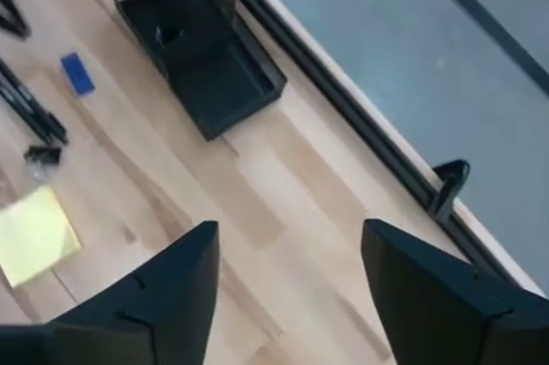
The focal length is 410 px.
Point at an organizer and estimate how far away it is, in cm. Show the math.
Pixel: (200, 50)
Endpoints: (158, 67), (235, 15)
Size in the image = √((235 − 158)² + (67 − 15)²) = 93 px
Actual size ≈ 10.5 cm
Depth = focal length × actual size / size in the image = 410 × 10.5 / 93 = 46.3 cm
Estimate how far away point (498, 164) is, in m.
1.418
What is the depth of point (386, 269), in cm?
9.2
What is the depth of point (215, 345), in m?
0.425
